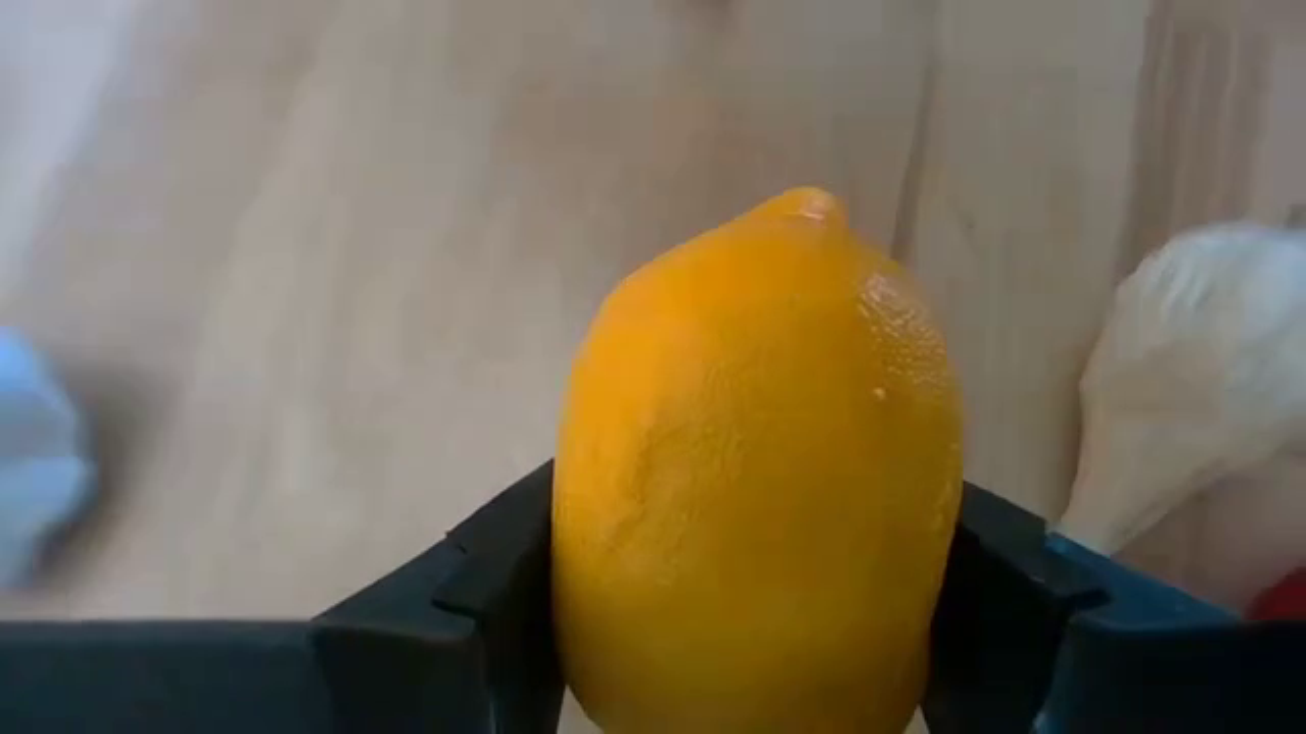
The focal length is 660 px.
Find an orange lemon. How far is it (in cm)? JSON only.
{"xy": [756, 408], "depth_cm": 6.5}
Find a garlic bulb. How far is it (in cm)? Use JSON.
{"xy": [1196, 388], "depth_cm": 11.3}
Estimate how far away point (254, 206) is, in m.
0.147
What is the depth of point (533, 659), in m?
0.075
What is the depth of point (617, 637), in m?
0.069
